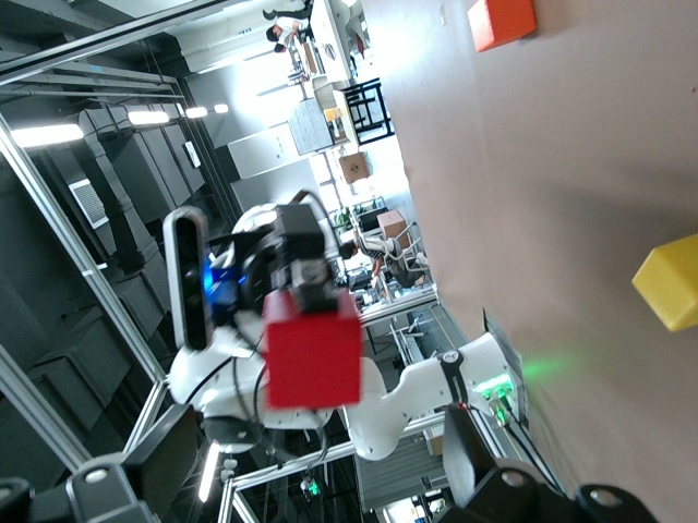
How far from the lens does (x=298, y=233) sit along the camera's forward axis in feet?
0.885

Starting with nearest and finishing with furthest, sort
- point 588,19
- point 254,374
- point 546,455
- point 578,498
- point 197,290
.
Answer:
point 578,498
point 197,290
point 588,19
point 254,374
point 546,455

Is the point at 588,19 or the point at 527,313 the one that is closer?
the point at 588,19

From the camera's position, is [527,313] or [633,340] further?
[527,313]

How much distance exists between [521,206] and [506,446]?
0.683 metres

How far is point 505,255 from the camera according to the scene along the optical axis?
75.3 centimetres

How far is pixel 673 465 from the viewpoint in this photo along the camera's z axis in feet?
1.499

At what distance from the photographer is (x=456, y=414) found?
138 millimetres

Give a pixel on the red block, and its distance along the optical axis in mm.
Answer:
[314, 348], 239 mm

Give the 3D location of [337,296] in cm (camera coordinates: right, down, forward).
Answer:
(-0.8, 2.0, 25.2)

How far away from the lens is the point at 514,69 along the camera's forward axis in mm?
513

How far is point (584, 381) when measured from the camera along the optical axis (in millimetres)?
605

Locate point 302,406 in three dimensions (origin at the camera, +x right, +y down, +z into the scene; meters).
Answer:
(-0.029, 0.085, 0.249)

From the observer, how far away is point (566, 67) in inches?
16.28

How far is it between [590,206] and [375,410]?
620 millimetres

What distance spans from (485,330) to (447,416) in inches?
38.12

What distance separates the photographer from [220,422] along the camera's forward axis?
0.530 m

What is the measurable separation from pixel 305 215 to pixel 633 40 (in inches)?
11.35
